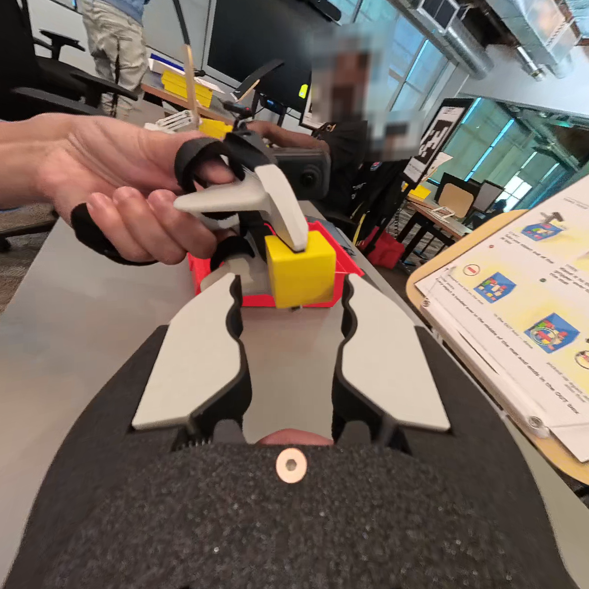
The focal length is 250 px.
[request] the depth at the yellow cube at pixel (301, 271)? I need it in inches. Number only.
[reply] 4.7
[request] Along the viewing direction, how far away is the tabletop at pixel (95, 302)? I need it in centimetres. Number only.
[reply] 32.6
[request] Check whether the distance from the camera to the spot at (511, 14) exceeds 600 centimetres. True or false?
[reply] False.
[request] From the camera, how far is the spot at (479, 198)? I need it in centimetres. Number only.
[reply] 284.0
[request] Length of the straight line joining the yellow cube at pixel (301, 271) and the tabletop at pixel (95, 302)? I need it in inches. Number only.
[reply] 13.3
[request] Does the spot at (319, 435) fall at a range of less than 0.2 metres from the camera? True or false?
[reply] False.
